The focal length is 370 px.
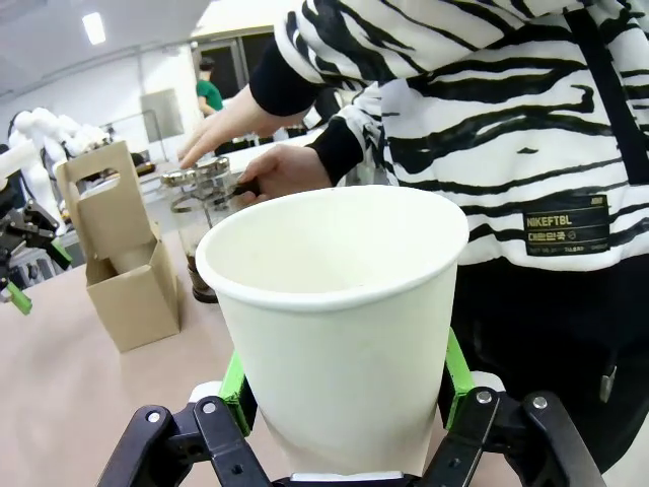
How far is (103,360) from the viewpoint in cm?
36.2

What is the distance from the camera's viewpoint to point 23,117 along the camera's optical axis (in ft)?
4.508

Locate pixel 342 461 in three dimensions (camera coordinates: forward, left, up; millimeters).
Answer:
(103, -5, -66)

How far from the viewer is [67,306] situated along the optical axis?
51.0cm

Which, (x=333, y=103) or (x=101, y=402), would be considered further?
(x=333, y=103)

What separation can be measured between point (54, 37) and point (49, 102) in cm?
218.8

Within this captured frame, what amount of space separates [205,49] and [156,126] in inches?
62.85

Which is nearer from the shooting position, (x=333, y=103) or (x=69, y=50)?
(x=333, y=103)

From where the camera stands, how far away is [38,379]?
33.4 centimetres

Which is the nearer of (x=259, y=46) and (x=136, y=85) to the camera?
(x=136, y=85)

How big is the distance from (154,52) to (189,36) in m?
0.671

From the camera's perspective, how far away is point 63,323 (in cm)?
46.1

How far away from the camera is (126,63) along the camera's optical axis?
4.932m

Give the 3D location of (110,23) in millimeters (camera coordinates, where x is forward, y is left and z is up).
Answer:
(3208, 2546, 2709)

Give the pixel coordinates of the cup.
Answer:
(335, 325)

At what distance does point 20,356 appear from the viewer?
0.386m

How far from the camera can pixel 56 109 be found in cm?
452.6

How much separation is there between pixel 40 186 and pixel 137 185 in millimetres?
1720
